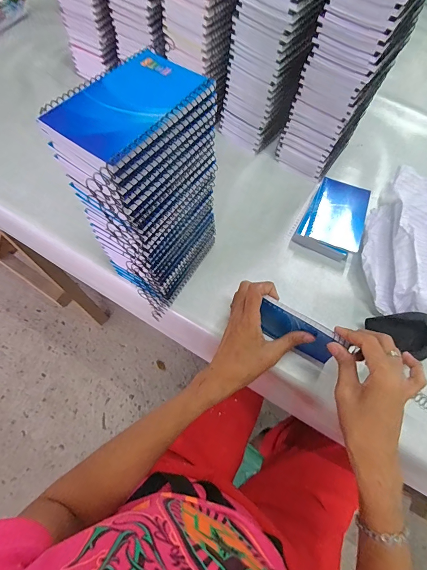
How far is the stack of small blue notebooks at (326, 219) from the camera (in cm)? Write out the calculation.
Edge pixels: (350, 184), (320, 253)
Real span ≈ 12.5 cm
Span in pixels = √((350 − 320)² + (253 − 184)²) = 75 px
Focal length ≈ 330 px
Depth = focal length × real span ÷ span in pixels = 330 × 12.5 ÷ 75 = 55.0 cm
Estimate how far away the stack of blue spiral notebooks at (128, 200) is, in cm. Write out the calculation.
Edge pixels: (63, 94), (169, 307)
Real span ≈ 27.6 cm
Span in pixels = √((169 − 63)² + (307 − 94)²) = 238 px
Depth = focal length × real span ÷ span in pixels = 330 × 27.6 ÷ 238 = 38.3 cm
